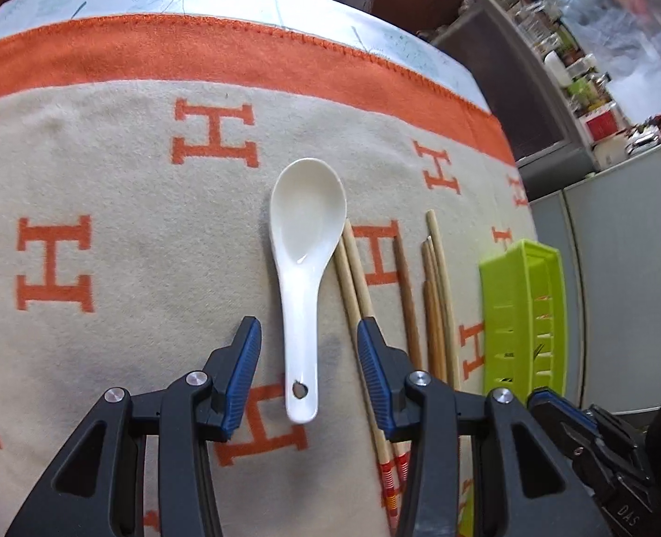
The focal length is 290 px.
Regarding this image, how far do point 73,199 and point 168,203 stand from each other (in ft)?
0.166

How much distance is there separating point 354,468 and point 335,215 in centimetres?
14.5

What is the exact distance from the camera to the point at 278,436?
122mm

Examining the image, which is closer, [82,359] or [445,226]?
[82,359]

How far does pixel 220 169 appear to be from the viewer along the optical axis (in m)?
0.129

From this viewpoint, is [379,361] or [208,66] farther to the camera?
[208,66]

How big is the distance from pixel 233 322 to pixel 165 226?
0.176 ft

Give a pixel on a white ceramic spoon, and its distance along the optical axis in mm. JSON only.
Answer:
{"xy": [306, 252], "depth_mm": 138}

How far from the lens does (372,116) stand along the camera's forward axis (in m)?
0.189

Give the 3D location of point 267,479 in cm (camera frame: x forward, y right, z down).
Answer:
(11.4, -2.9, 10.8)

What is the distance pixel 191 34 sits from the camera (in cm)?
12.9

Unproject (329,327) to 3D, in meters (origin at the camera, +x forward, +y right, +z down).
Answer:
(0.144, -0.001, 0.030)

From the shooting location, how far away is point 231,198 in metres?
0.130

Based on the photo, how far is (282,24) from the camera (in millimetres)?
173

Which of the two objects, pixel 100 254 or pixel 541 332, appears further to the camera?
pixel 541 332

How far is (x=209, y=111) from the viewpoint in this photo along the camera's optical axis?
0.427 ft

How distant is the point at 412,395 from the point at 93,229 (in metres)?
0.141

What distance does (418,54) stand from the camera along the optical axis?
26.5 cm

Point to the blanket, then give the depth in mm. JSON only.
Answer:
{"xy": [131, 214], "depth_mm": 105}
